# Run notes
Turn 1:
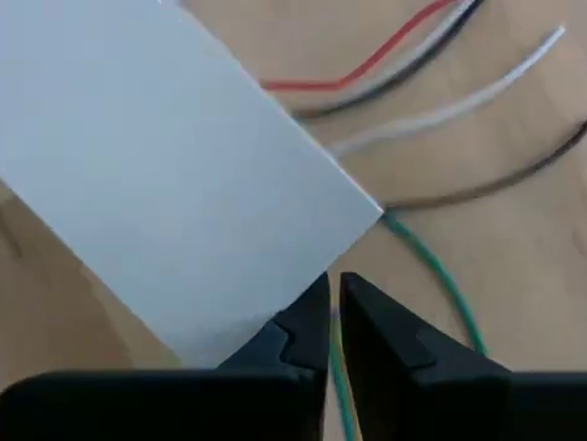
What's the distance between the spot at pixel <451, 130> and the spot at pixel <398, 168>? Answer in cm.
2.1 centimeters
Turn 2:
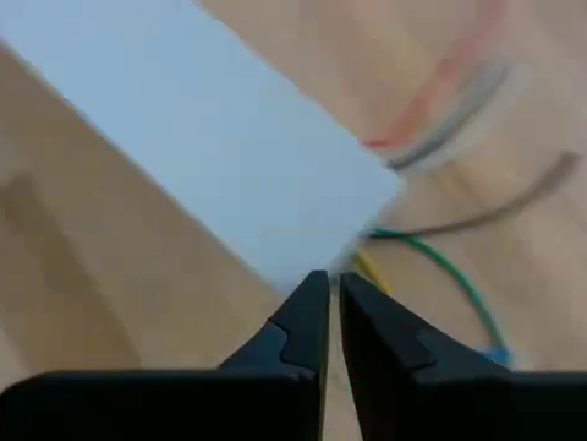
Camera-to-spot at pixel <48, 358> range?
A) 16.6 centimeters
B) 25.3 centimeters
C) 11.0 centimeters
A) 16.6 centimeters
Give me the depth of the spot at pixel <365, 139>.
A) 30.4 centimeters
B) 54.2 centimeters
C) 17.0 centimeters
C) 17.0 centimeters
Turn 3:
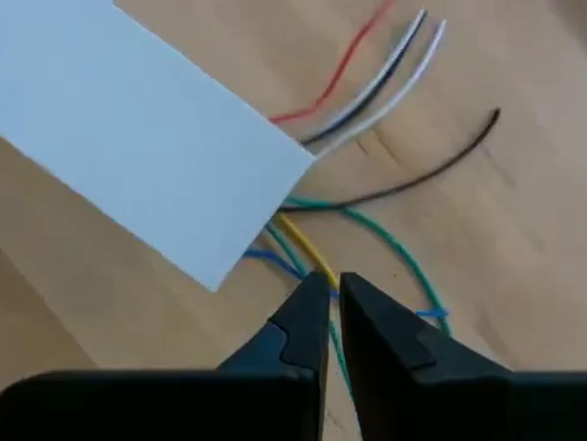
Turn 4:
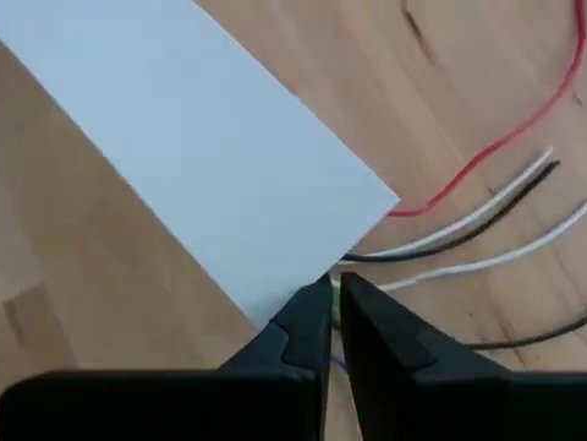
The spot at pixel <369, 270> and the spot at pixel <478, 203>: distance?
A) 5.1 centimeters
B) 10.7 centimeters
A) 5.1 centimeters
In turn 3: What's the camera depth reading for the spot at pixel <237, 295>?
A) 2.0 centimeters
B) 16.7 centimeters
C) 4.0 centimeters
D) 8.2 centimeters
B) 16.7 centimeters
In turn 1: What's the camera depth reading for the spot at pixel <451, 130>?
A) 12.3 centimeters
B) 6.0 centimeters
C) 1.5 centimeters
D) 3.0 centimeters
A) 12.3 centimeters
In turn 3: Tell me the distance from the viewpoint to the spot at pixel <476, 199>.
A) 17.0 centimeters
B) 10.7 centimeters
A) 17.0 centimeters
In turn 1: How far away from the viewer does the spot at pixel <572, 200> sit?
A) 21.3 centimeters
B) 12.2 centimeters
B) 12.2 centimeters
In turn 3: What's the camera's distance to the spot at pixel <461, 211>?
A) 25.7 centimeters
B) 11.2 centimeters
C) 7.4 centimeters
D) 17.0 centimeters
D) 17.0 centimeters
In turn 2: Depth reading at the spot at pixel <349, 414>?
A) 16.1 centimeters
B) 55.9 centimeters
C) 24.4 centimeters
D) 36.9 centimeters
A) 16.1 centimeters
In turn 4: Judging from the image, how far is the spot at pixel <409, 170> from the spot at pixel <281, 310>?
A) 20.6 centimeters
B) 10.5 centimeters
B) 10.5 centimeters
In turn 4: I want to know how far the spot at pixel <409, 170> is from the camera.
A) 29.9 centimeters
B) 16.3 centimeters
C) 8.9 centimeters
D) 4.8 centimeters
B) 16.3 centimeters
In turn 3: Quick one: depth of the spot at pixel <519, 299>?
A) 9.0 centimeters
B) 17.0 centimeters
B) 17.0 centimeters
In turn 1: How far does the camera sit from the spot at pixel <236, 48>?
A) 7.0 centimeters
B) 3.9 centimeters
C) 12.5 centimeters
C) 12.5 centimeters
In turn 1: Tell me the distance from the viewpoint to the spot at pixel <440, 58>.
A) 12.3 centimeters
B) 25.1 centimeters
A) 12.3 centimeters
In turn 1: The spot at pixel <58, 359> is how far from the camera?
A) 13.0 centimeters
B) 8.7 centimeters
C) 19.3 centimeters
A) 13.0 centimeters
